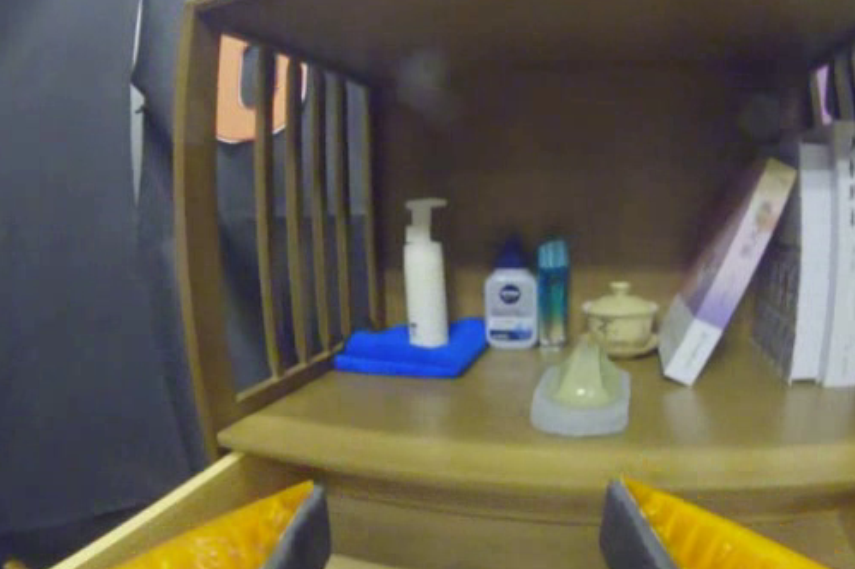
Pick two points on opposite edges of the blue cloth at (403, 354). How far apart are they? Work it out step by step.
Physical size ~ 16.4 cm
Endpoints: (334, 362), (486, 345)
Size in pixels = sqrt((486 - 334)**2 + (362 - 345)**2) = 153 px
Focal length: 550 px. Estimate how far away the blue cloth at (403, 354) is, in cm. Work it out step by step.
Distance from the camera = focal length * physical size / size in pixels = 550 * 16.4 / 153 = 59.0 cm
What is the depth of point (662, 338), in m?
0.569
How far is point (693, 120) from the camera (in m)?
0.577
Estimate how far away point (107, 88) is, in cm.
97.6
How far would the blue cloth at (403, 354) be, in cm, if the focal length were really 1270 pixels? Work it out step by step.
Distance from the camera = focal length * physical size / size in pixels = 1270 * 16.4 / 153 = 136.1 cm
